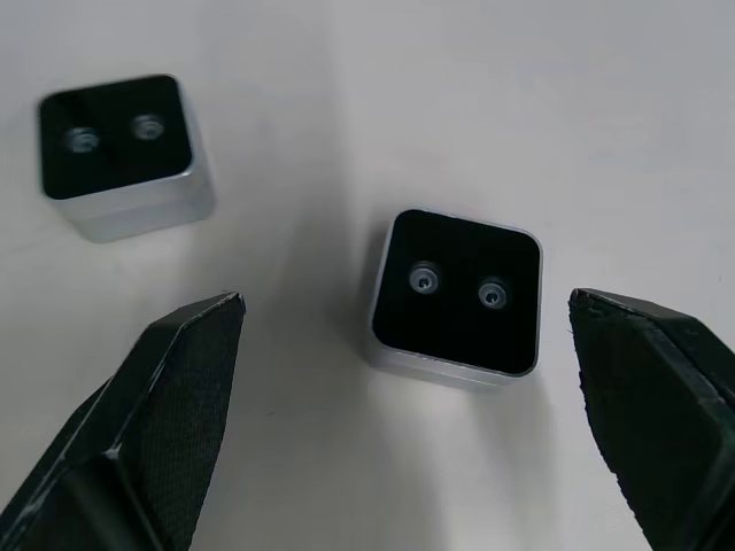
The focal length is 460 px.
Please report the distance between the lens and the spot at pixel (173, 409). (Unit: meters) ~0.067 meters
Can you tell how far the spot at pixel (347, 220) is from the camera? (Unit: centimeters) ~14.4 centimeters
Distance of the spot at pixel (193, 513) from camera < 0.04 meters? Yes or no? no
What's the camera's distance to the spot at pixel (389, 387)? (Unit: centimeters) ~12.2 centimeters
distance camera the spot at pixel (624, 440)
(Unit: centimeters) ~7.5 centimeters
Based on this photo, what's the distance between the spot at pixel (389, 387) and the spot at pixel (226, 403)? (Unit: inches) ~1.9 inches
